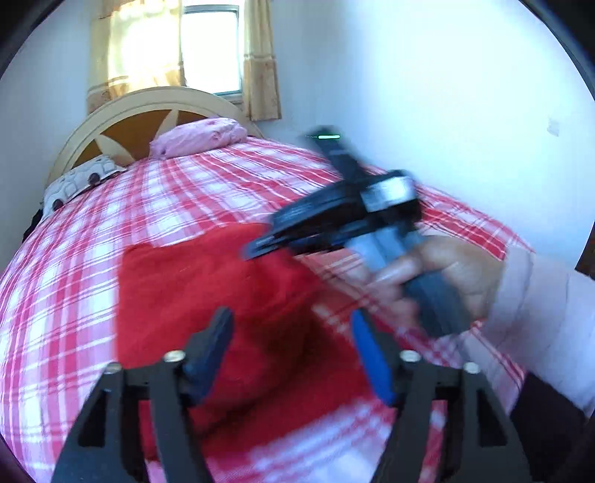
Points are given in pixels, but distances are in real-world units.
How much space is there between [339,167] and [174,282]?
19.4 cm

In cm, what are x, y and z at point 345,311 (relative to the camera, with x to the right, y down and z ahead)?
(5.6, 6.1, 22.7)

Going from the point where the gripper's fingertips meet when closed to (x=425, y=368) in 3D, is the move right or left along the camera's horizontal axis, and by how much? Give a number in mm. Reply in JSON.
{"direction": "right", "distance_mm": 48}

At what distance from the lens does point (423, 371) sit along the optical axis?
0.061 metres

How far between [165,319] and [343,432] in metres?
0.168

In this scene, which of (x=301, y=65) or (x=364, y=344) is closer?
(x=364, y=344)

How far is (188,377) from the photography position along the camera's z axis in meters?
0.066

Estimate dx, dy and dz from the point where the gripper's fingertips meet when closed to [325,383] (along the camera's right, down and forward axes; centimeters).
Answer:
(2.8, 7.0, 2.9)

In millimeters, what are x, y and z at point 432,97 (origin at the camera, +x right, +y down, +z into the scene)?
(849, -936, 925)

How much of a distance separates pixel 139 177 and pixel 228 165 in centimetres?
46.3

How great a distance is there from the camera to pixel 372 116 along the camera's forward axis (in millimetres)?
1385

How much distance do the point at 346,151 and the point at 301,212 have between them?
76mm

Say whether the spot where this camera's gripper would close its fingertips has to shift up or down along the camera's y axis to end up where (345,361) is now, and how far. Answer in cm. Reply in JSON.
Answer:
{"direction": "down", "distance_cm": 5.9}

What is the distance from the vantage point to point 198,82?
1.301 m

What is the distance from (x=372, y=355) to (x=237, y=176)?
2.183 ft

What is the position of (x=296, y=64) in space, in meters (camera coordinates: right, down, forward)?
(0.050, -1.705, 1.523)

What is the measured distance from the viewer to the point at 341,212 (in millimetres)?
159

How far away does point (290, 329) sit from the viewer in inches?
6.76

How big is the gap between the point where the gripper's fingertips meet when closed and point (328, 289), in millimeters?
132

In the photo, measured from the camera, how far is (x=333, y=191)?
156 millimetres

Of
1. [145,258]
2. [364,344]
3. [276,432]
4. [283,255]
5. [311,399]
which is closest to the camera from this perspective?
[364,344]

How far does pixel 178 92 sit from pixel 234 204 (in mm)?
1422

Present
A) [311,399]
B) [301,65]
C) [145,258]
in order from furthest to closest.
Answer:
[301,65]
[145,258]
[311,399]

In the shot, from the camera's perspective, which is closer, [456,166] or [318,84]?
[456,166]

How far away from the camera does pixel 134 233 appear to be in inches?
16.11

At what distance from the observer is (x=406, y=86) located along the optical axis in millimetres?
1023

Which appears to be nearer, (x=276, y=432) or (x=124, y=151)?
(x=276, y=432)
